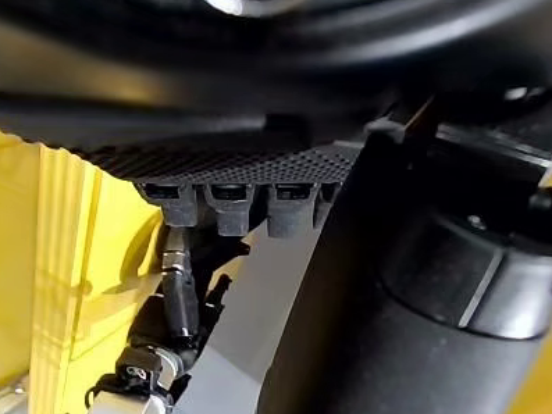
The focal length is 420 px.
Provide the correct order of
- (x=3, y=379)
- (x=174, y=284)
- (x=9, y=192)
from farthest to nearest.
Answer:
1. (x=3, y=379)
2. (x=9, y=192)
3. (x=174, y=284)

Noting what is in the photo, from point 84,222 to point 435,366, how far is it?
395 mm

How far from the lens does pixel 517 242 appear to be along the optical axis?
5.6cm

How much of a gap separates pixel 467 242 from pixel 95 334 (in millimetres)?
547

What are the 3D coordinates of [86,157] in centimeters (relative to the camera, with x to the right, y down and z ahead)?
(-3.5, -0.9, 8.0)

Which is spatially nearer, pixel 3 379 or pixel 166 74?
pixel 166 74

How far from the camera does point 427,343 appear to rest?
0.06m

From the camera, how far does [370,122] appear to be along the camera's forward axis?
2.57 inches

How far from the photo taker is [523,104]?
0.195 ft

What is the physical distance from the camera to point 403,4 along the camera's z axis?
2.03 inches

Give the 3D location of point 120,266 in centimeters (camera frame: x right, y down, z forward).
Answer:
(-18.0, 6.9, 48.1)

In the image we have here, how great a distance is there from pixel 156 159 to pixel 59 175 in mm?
348

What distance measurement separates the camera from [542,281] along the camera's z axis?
5.6 cm

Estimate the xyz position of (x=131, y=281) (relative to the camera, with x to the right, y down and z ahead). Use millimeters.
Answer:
(-181, 93, 518)

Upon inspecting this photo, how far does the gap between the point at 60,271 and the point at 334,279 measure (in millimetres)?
441

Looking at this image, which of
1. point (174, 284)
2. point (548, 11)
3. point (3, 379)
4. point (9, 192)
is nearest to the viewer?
point (548, 11)

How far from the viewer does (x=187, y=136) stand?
7.0cm

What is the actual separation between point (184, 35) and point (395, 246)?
1.59 inches

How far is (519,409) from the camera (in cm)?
28.7

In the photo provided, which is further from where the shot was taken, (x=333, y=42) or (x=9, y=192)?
(x=9, y=192)

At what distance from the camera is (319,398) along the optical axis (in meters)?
0.07

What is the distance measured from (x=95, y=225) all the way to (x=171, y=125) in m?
0.38

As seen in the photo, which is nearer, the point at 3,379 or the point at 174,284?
the point at 174,284
